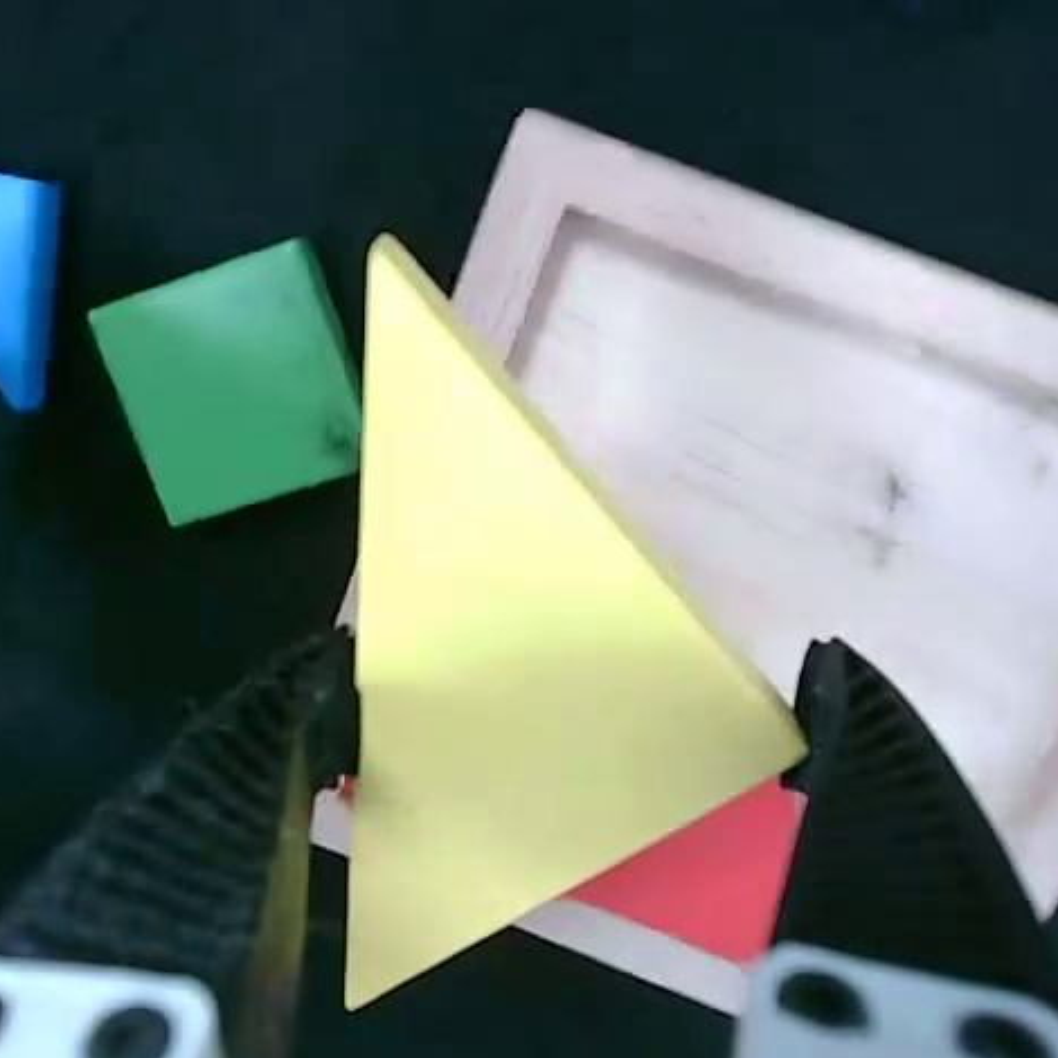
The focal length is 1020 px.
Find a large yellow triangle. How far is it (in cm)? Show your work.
Location: (512, 676)
Opposite edges: (356, 622), (716, 631)
Size in pixels = √((716 − 356)² + (631 − 622)²) = 360 px
Actual size ≈ 4.1 cm
Distance from the camera = focal length × actual size ÷ size in pixels = 1020 × 4.1 ÷ 360 = 11.6 cm
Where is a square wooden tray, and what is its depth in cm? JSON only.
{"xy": [849, 451], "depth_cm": 15.0}
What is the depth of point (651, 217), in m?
0.143
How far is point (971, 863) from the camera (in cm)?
8.9
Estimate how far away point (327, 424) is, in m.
0.153
